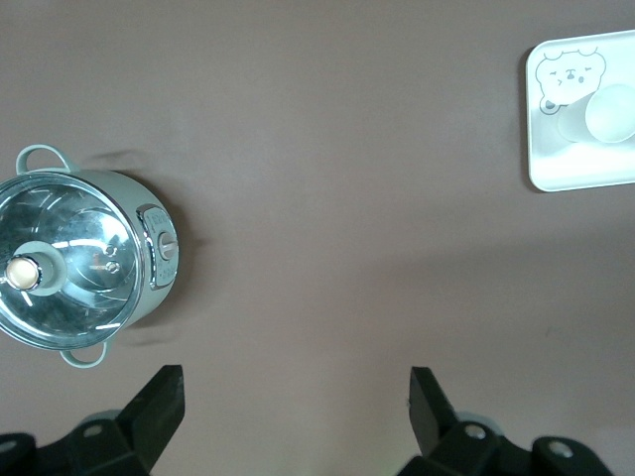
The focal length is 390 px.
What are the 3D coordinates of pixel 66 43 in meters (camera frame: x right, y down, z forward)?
(-0.392, -0.308, 0.590)

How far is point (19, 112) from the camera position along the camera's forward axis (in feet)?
1.99

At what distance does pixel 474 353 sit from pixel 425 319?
0.10 m

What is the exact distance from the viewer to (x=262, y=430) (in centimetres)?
67.9

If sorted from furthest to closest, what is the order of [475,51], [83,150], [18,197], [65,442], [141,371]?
[141,371]
[83,150]
[475,51]
[18,197]
[65,442]

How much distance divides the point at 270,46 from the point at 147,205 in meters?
0.30

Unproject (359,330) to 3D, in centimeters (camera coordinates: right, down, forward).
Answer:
(6.5, 14.8, 64.6)

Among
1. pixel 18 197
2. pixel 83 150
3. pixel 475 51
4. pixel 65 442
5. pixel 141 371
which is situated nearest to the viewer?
pixel 65 442

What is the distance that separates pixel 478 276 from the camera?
2.053 feet

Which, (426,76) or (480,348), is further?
(480,348)

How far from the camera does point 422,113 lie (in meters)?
0.59

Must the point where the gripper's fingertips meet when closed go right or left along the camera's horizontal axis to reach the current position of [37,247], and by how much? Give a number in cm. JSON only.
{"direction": "left", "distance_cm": 33.9}

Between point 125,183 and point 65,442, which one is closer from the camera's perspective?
point 65,442

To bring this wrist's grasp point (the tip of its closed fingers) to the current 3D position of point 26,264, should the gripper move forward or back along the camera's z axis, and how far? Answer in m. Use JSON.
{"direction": "forward", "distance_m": 0.286}

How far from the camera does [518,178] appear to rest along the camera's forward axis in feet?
1.97

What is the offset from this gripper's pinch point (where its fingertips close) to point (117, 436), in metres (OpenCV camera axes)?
(-0.048, -0.007, -0.055)

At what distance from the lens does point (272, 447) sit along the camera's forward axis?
0.68 meters

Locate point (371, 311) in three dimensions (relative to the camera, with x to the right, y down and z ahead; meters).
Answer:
(0.085, 0.116, 0.640)

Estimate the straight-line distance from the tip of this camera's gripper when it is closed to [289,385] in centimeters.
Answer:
53.5

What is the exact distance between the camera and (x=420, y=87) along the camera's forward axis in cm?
58.5

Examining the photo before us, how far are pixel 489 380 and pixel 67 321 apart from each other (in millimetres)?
670

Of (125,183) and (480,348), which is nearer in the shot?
(125,183)

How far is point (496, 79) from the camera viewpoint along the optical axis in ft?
1.90

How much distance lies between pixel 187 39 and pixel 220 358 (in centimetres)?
51.8

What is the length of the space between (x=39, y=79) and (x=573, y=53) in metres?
0.82

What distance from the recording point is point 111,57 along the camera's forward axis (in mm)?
591

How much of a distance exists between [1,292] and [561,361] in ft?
2.81
